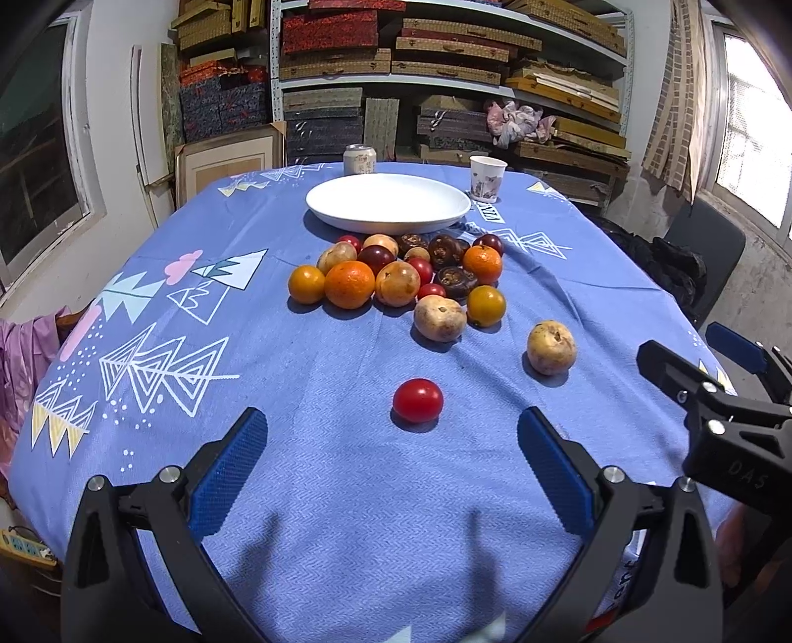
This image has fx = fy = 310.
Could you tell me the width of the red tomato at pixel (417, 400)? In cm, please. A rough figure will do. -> 3 cm.
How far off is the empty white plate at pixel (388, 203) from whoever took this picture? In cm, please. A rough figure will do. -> 49 cm.
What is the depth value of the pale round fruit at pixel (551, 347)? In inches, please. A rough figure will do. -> 9 in.
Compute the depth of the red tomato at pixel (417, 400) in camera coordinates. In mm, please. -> 191 mm.
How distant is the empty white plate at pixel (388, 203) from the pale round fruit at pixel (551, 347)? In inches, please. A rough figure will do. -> 15 in.
